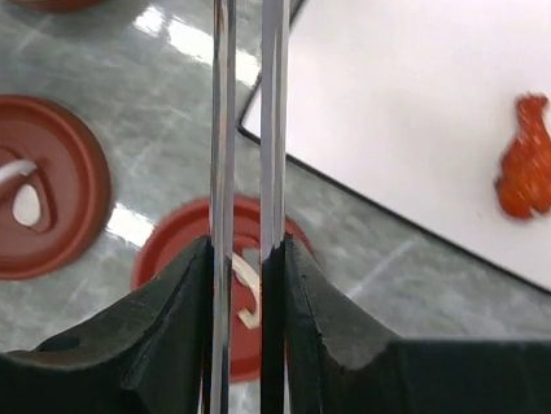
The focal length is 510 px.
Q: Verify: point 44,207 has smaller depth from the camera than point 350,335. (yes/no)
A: no
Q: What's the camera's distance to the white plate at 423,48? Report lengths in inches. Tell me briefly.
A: The white plate at 423,48 has a depth from the camera of 11.9 inches.
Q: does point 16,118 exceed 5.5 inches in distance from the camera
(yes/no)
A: yes
